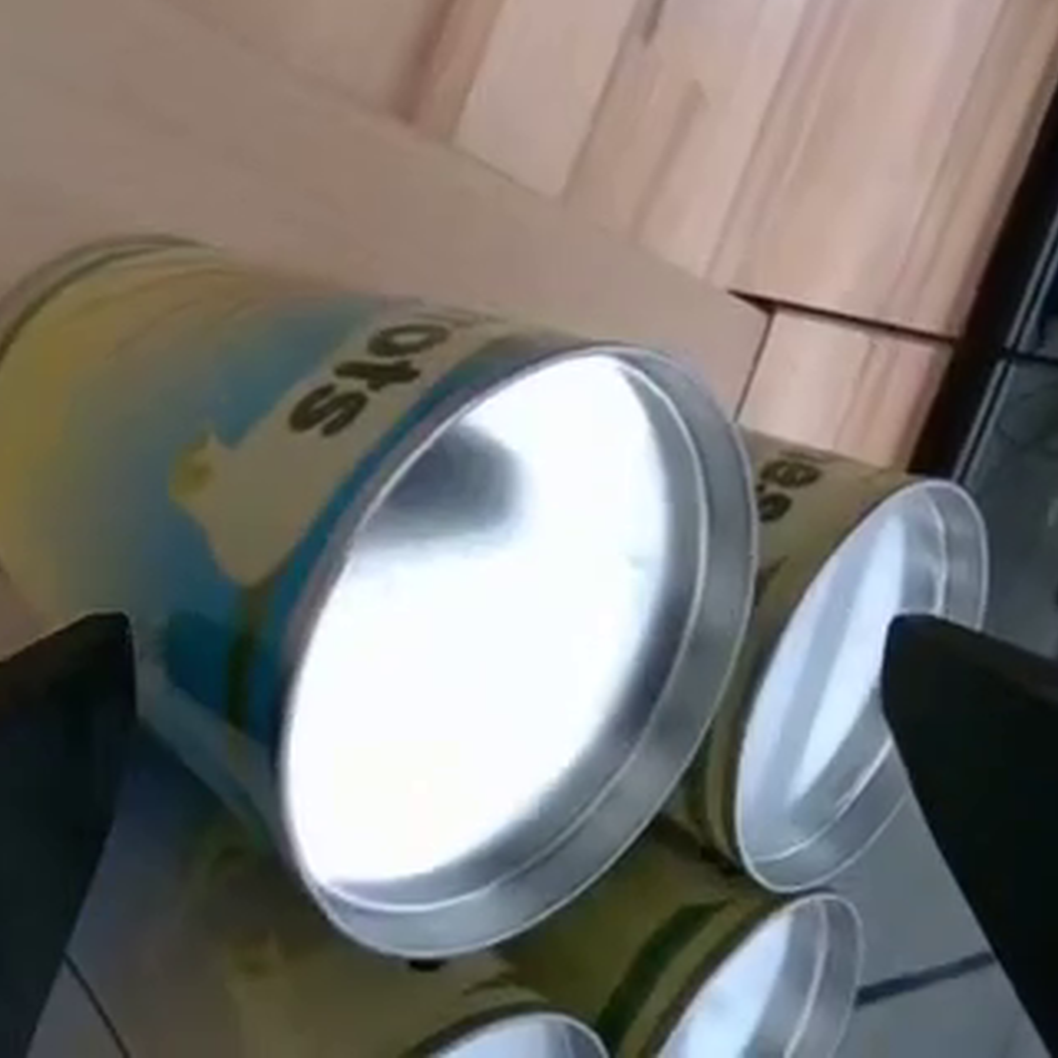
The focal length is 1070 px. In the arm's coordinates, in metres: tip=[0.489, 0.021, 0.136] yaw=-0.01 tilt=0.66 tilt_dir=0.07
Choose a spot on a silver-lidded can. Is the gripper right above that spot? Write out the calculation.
Silver-lidded can: pixel (871, 547)
Going straight down, the gripper lands at: (472, 620)
Offset right in the picture ≈ 0.087 m
Offset up in the picture ≈ -0.013 m (measured parallel to the ground, though from here the point appears above the landing spot)
Picture right, in the arm's axes = (cos(yaw), sin(yaw)) = (cos(-0.01), sin(-0.01)) = (1.000, -0.010)
Picture up, in the arm's axes = (-sin(yaw), cos(yaw)) = (0.010, 1.000)
Move = offset right × picture right + offset up × picture up = 0.087 × (1.000, -0.010) + (-0.013) × (0.010, 1.000) = (0.087, -0.014) m
New position = tip + move = (0.489, 0.021) + (0.087, -0.014) = (0.576, 0.007) m
Length of the move = √(0.087² + (-0.014)²) = 0.088 m
Lined up (within 0.02 m)? 0.088 ≥ 0.02, so no
